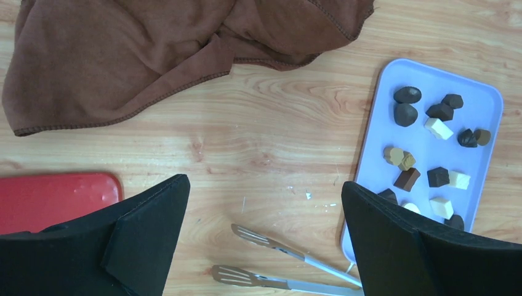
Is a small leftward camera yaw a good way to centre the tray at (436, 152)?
no
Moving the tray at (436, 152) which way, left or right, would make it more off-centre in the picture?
right
